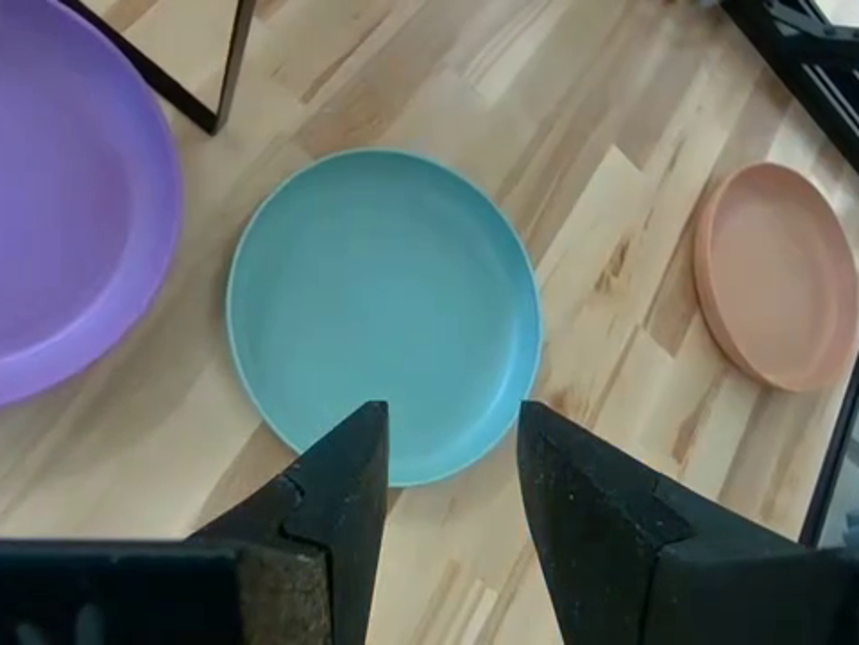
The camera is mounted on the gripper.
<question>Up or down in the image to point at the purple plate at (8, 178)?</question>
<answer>up</answer>
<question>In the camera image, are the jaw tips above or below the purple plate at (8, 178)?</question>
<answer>below</answer>
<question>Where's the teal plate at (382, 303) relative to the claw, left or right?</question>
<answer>left</answer>
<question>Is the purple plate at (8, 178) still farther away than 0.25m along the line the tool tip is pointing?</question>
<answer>no</answer>
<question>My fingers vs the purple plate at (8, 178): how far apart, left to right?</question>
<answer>0.195m to the left</answer>
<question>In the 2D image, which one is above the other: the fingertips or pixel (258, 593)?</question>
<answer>the fingertips</answer>
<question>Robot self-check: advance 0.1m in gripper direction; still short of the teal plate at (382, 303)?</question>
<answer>yes</answer>
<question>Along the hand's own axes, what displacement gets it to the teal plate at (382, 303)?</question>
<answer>0.026m to the left, 0.046m down, 0.224m forward</answer>
